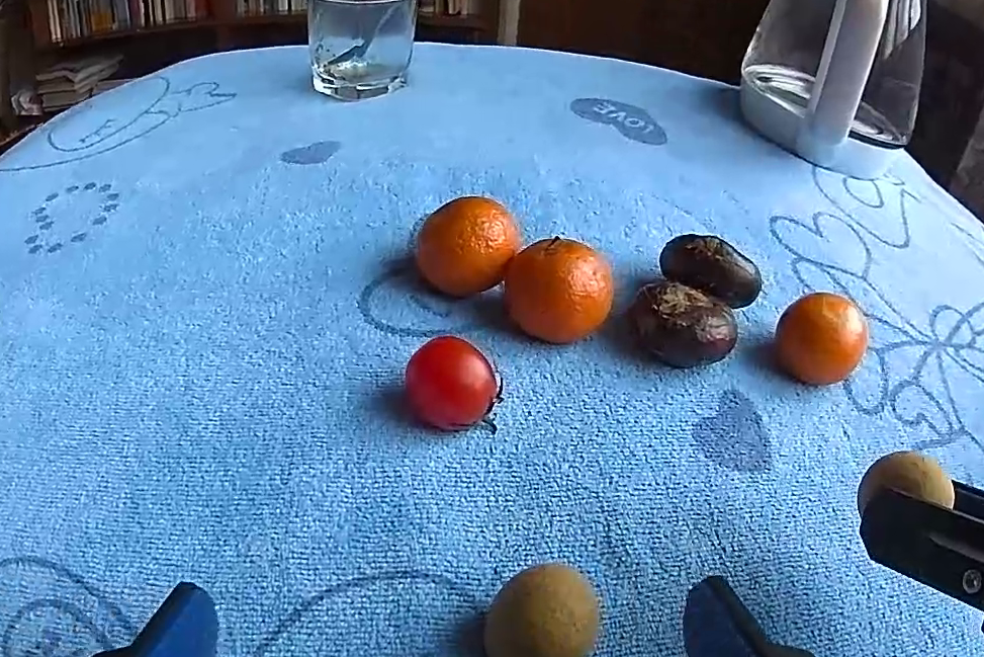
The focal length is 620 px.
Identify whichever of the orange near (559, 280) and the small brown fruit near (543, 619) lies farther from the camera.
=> The orange.
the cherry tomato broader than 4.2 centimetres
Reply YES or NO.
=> NO.
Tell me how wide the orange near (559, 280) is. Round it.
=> 4 centimetres.
